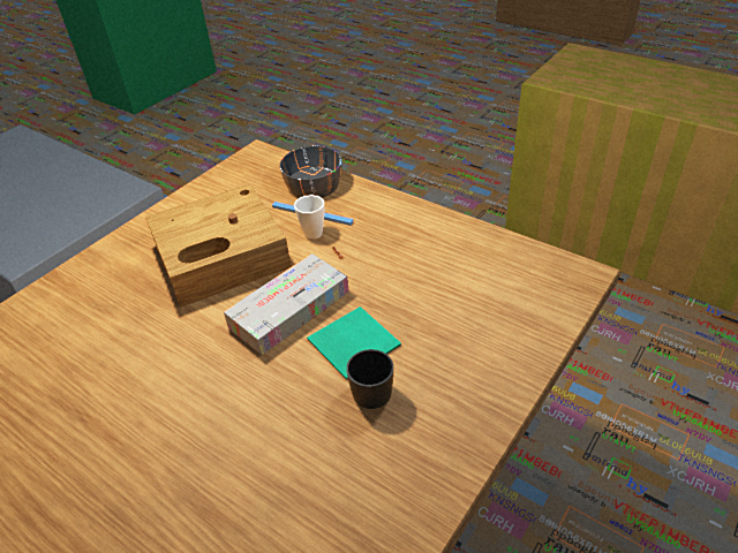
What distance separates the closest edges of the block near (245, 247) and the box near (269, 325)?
1.2in.
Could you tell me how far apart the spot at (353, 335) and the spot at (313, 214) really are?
8.7in.
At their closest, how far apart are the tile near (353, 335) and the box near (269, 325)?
0.9in.
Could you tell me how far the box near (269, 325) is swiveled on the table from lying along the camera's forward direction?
47°.
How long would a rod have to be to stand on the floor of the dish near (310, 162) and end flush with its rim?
1.6in.
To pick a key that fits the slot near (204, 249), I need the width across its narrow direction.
1.5in.
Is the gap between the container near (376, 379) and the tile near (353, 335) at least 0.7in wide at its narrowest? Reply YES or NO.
NO.
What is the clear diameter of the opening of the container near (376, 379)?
2.0in.
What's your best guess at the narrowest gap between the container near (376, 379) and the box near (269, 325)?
4.8in.
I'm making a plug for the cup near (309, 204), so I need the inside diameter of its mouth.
1.7in.
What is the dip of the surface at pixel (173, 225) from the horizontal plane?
0°.
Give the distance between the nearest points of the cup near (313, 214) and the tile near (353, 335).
6.8in.
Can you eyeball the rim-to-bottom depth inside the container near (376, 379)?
1.7in.
